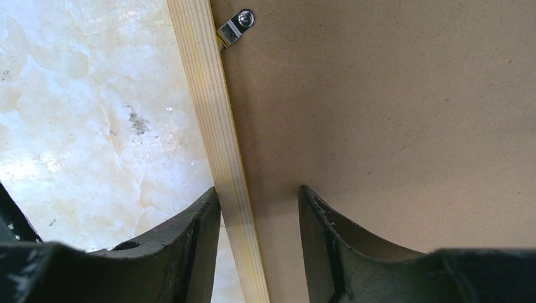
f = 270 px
Based on this wrist cam shot, is the small metal clip located at 231,31 left of where the TCP is now? Yes or no? -> yes
What's the along-axis gap between the gripper tips and the small metal clip located at 231,31? -> 33 mm
